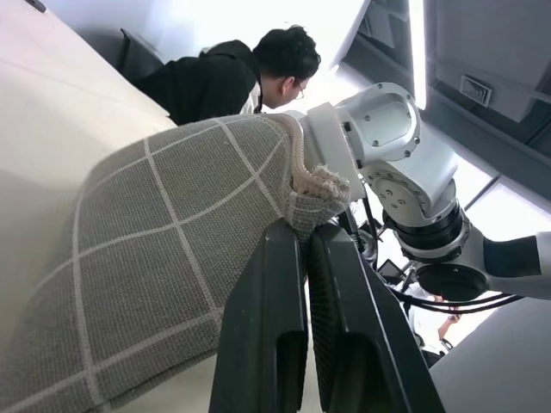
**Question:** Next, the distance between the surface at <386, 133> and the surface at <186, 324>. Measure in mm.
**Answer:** about 183 millimeters

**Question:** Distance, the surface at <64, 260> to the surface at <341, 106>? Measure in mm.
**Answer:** about 180 millimeters

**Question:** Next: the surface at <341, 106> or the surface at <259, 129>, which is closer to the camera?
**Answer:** the surface at <259, 129>

